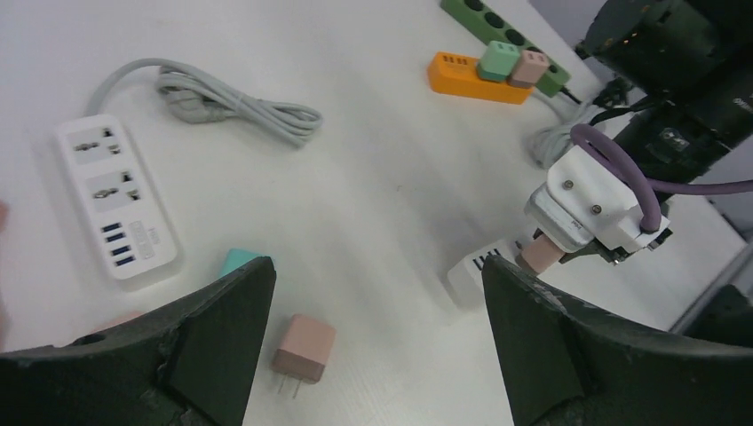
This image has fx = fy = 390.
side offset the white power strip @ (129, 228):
200 mm left.
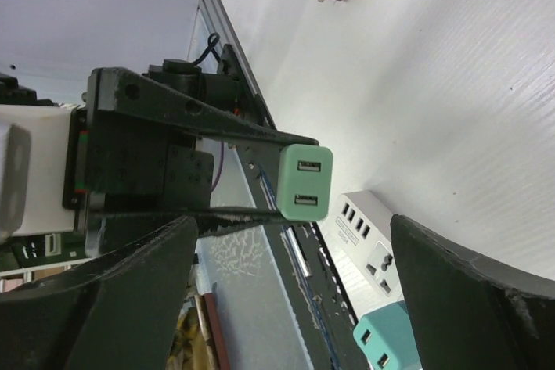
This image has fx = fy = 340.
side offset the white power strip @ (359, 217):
58 mm right.
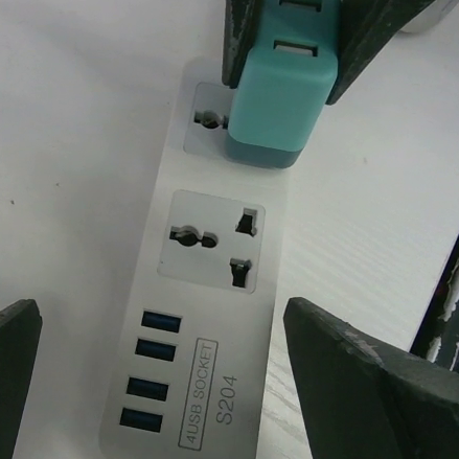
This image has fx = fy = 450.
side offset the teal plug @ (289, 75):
36 mm right.
